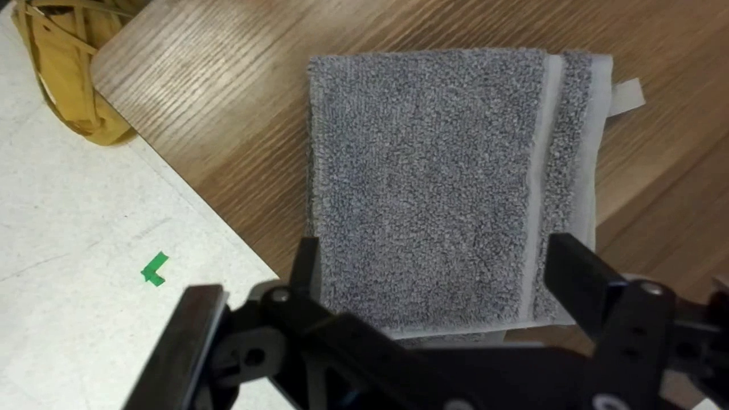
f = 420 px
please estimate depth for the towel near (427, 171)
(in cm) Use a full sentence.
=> The towel near (427, 171) sits 25.9 cm from the camera.
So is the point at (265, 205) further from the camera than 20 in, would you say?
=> No.
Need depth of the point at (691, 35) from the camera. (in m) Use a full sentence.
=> The point at (691, 35) appears at a camera distance of 0.266 m.
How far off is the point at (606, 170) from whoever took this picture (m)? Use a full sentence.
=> The distance between the lens and the point at (606, 170) is 0.280 m.
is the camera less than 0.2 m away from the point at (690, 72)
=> No.
